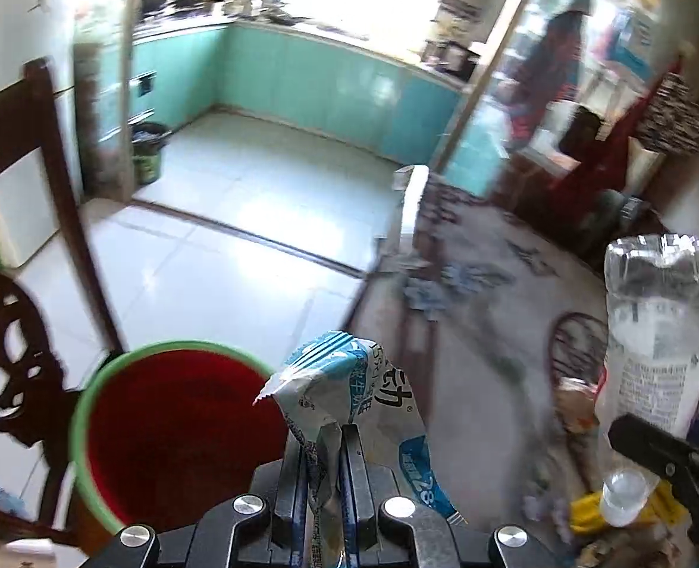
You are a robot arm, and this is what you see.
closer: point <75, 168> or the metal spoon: Not visible.
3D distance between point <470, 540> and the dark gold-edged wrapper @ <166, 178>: No dark gold-edged wrapper in this image.
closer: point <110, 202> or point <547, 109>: Point <547, 109>.
